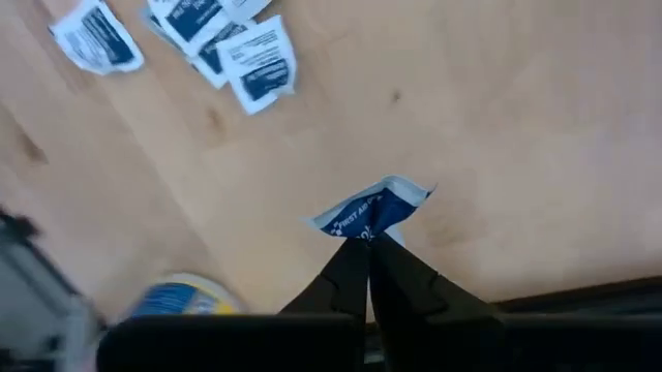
(1) If I'm looking through this camera, how far away is the spot at (223, 20)?
Solution: 20.6 centimeters
(2) What's the depth of the spot at (613, 126) in this frame?
Solution: 20.6 centimeters
(3) Straight-line distance, the spot at (631, 123) to the spot at (223, 20)?
Solution: 25.9 centimeters
(4) Quick one: depth of the spot at (3, 237)?
Solution: 33.1 centimeters
(5) How far off is the spot at (352, 128) from whoever took this picture?
Solution: 23.0 centimeters
(6) What is the depth value of the spot at (631, 123)?
Solution: 20.4 centimeters
(7) Less than 70 centimeters between the lens and the spot at (13, 241)?
Solution: yep
